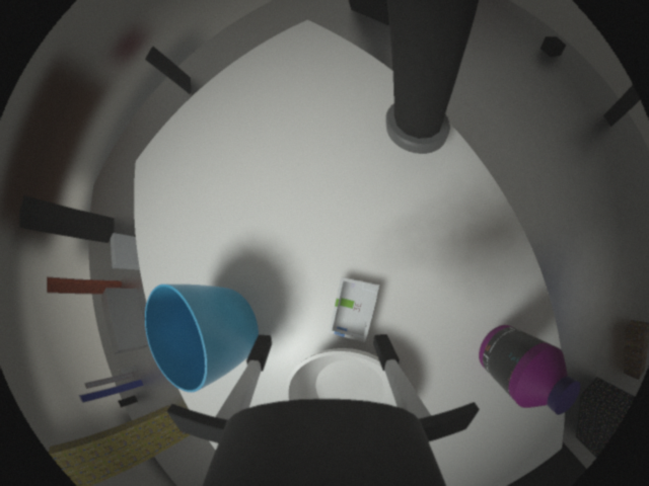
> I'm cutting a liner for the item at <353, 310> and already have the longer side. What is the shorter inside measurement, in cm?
3.8
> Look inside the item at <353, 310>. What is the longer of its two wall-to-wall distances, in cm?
6.1
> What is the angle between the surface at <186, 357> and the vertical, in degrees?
3
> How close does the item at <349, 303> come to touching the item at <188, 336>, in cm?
10.5
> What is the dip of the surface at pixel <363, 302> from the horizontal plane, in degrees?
0
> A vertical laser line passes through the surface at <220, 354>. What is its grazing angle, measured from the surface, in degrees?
1
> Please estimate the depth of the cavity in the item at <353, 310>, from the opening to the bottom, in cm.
1.2
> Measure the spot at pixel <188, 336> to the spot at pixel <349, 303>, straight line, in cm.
26.1
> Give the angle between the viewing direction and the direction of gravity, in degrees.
18
